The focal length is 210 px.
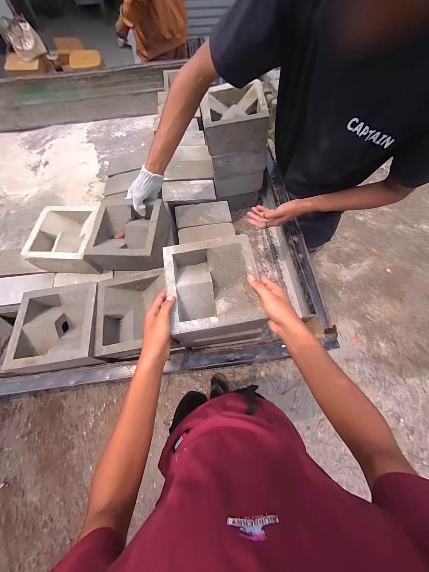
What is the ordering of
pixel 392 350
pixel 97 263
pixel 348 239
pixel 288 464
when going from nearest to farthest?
pixel 288 464
pixel 97 263
pixel 392 350
pixel 348 239

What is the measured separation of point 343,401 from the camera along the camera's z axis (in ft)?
1.205

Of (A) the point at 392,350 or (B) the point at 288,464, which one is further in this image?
(A) the point at 392,350

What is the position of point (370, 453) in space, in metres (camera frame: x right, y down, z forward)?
(0.247, 0.264, 0.332)

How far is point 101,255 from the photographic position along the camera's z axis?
60.0cm

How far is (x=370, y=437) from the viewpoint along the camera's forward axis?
34.0cm

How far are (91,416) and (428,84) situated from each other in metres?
1.852

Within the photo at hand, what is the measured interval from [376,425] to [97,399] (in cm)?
148.9

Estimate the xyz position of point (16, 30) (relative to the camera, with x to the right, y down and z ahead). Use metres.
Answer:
(-1.496, -1.927, 1.586)

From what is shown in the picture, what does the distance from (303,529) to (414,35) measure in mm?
656

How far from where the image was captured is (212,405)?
0.523 meters

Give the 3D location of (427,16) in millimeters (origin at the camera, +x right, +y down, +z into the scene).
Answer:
(306, -387, 301)

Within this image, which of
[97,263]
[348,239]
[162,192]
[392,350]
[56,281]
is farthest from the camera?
[348,239]

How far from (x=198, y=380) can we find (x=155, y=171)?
1.228 metres

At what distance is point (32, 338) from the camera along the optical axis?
20.95 inches

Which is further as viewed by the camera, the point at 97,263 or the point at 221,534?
the point at 97,263

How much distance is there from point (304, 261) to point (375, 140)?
32.3cm

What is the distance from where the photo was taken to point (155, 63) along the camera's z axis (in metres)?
1.102

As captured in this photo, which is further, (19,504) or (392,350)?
(392,350)

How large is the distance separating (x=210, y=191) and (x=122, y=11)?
4.548ft

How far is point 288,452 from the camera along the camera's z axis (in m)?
0.308

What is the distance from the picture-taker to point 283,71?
0.476 m

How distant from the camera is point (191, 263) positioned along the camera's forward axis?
1.691ft
